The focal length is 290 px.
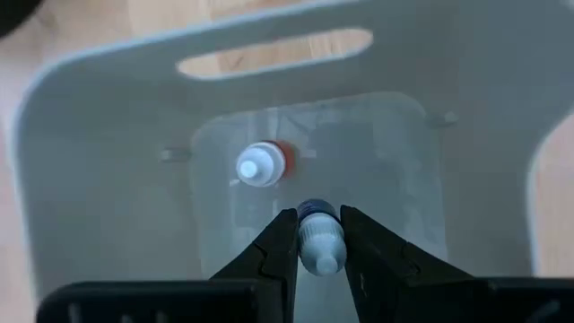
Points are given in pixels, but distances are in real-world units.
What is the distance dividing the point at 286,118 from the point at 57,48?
0.139 metres

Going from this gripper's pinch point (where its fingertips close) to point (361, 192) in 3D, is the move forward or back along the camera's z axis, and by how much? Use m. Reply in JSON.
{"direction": "forward", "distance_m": 0.029}

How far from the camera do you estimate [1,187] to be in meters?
0.174

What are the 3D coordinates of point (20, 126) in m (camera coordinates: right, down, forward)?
(-0.067, -0.009, 0.071)

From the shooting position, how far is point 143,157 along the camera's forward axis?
11.6 centimetres

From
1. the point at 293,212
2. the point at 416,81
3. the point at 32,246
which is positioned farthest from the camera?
the point at 416,81

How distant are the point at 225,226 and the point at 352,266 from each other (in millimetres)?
82

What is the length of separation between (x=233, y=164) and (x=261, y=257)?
0.283 feet

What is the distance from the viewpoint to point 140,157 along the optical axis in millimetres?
114

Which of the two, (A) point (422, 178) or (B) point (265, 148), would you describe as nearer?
(B) point (265, 148)

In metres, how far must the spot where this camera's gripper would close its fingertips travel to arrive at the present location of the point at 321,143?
0.043

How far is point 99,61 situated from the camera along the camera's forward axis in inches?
3.07

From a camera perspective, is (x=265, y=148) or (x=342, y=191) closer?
(x=265, y=148)

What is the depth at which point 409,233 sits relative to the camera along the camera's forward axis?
136mm

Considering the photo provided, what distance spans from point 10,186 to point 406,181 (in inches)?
8.93

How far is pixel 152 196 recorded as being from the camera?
0.397 ft

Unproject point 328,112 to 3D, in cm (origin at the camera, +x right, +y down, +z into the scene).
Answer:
(1.9, -2.5, 13.9)

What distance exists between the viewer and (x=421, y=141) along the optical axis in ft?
0.437

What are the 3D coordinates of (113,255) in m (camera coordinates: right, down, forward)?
(-0.061, 0.032, 0.101)

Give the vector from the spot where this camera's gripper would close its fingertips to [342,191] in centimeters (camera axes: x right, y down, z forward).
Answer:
(1.5, -0.6, 3.1)

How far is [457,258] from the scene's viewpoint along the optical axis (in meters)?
0.132

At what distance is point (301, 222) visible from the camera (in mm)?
94

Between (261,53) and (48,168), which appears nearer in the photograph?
(48,168)

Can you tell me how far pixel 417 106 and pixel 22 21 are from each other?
0.221 meters

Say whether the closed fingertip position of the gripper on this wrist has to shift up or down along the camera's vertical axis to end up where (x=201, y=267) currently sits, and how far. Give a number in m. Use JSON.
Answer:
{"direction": "down", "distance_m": 0.035}

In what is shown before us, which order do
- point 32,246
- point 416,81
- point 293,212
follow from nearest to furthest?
point 32,246 → point 293,212 → point 416,81

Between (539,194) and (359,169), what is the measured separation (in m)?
0.080
